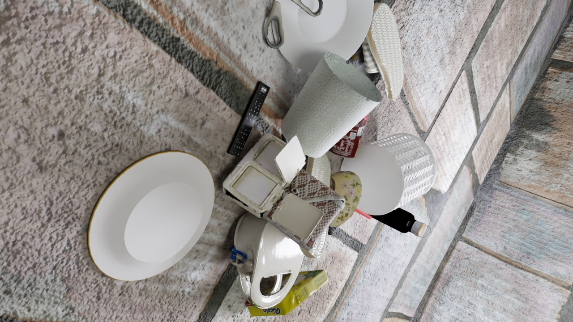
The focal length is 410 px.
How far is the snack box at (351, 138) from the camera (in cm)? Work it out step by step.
Opposite edges: (330, 151), (368, 115)
Physical span ≈ 12.4 cm
Apparent span = √((368 - 330)² + (151 - 115)²) = 52 px
Distance = focal length × physical span / apparent span = 410 × 12.4 / 52 = 97.8 cm
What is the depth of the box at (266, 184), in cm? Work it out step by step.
Opposite edges: (239, 161), (322, 216)
Physical span ≈ 17.4 cm
Apparent span = √((322 - 239)² + (216 - 161)²) = 100 px
Distance = focal length × physical span / apparent span = 410 × 17.4 / 100 = 71.3 cm
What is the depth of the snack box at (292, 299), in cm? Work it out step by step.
Opposite edges: (251, 316), (326, 273)
Physical span ≈ 20.9 cm
Apparent span = √((326 - 251)² + (316 - 273)²) = 86 px
Distance = focal length × physical span / apparent span = 410 × 20.9 / 86 = 99.6 cm
